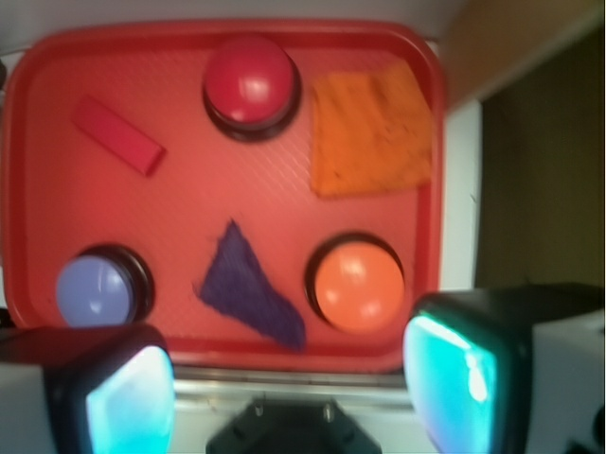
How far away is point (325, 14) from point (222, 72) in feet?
0.343

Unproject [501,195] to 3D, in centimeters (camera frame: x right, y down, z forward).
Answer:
(18.6, -3.2, 26.2)

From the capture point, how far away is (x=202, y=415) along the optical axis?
0.277m

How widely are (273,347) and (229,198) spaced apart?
0.137 metres

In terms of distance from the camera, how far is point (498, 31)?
18.6 centimetres

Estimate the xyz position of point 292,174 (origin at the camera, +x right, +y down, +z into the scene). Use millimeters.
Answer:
(4, -49, 270)

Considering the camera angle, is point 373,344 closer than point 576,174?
No

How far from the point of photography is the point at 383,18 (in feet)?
0.838

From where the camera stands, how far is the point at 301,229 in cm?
27.1

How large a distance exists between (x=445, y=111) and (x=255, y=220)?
18.9 cm

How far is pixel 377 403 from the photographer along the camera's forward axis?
0.267 metres

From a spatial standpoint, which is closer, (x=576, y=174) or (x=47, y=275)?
(x=576, y=174)

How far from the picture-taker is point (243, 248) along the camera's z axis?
0.857 ft

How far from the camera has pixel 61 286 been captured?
0.250 metres

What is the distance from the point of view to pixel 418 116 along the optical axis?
24.2cm

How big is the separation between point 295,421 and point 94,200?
261 millimetres

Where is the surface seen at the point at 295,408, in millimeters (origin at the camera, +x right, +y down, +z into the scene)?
(7, 147, 255)

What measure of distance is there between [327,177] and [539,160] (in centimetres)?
17.7

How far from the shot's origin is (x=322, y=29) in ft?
0.844

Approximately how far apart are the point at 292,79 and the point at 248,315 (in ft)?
0.640

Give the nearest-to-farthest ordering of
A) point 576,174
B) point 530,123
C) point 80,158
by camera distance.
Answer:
point 576,174 < point 530,123 < point 80,158

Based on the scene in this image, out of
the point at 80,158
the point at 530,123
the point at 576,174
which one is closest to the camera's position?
the point at 576,174
